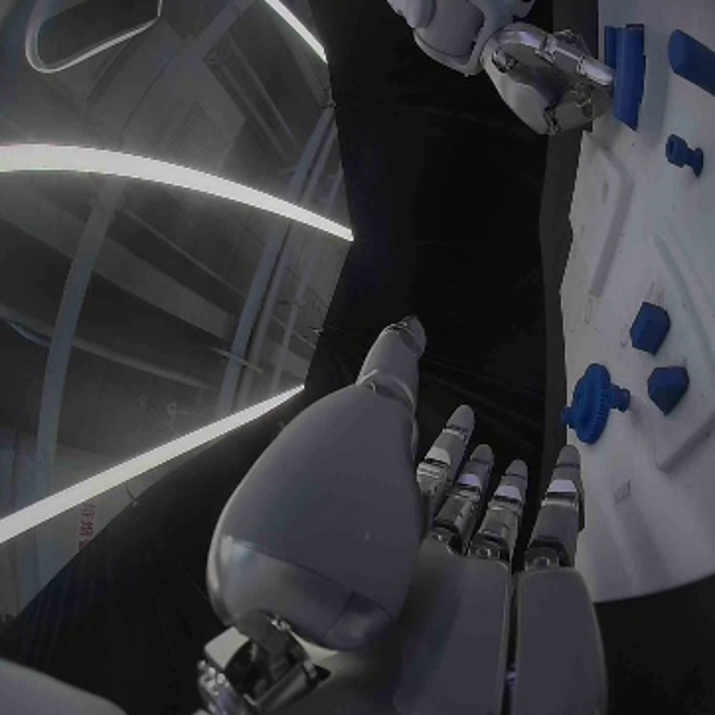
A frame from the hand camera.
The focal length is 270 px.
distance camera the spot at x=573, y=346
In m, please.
About 0.25 m.
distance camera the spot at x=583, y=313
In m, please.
About 0.23 m.
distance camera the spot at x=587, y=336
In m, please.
About 0.22 m.
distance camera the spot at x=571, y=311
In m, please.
About 0.28 m.
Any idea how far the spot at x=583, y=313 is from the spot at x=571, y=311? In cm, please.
About 5 cm.
